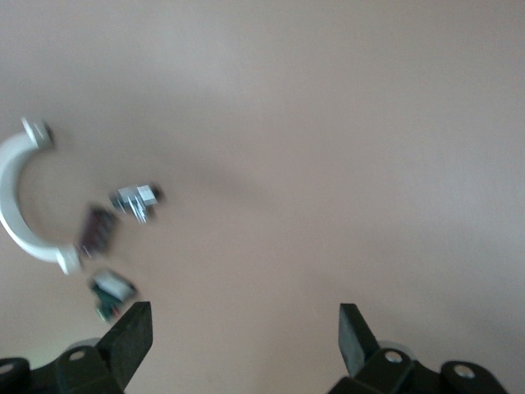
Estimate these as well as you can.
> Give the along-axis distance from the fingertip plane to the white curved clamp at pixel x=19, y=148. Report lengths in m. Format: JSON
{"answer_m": 0.269}
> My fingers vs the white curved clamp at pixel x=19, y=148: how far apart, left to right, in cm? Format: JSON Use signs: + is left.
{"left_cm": 32.1}
